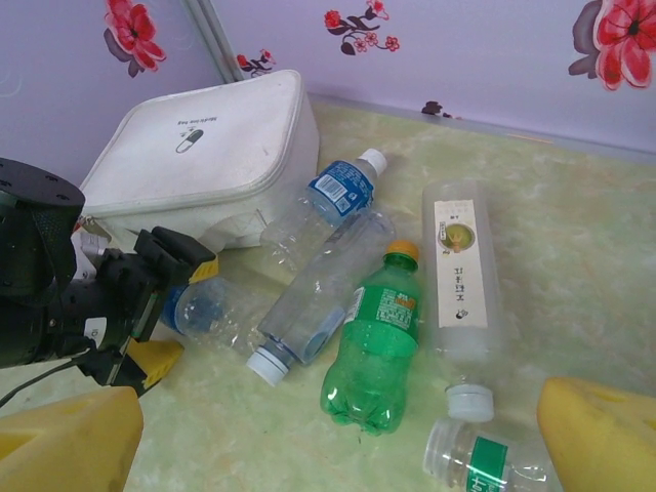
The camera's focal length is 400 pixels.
> In an image editor, if I drag the gripper horizontally until it overlaps the orange cap seen at (x=402, y=246), which direction, left or right, do I drag?
Options: right | left
right
> Without any mirroring error, which side of the gripper does the orange cap seen at (x=402, y=246) show up on in the camera image, right or left?
Options: left | right
right
